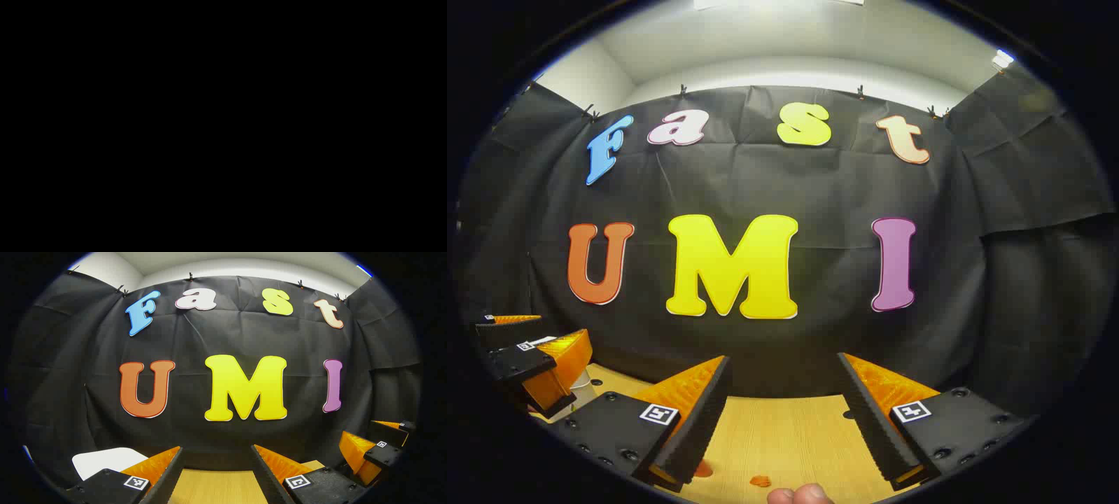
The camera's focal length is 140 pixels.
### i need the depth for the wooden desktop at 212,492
Around 36.4 centimetres.

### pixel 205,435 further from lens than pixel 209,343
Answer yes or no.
No.

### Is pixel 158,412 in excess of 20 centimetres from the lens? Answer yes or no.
Yes.

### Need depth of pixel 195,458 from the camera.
Around 49.0 centimetres.

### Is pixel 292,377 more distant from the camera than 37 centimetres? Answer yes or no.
Yes.

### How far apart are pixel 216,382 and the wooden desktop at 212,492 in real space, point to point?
Around 50.2 centimetres.

